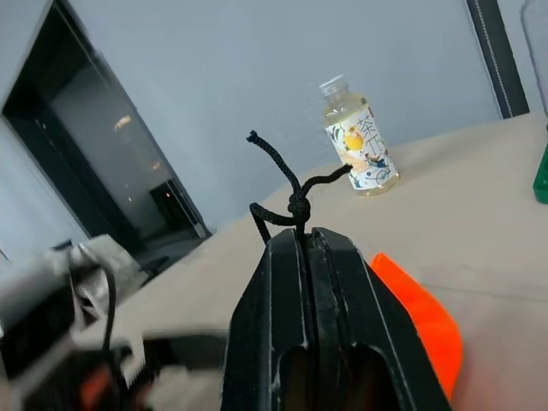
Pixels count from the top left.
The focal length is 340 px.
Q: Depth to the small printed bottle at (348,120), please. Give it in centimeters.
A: I'd estimate 45.6 centimeters.
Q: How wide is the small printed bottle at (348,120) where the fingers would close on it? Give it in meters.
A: That'd be about 0.062 meters.
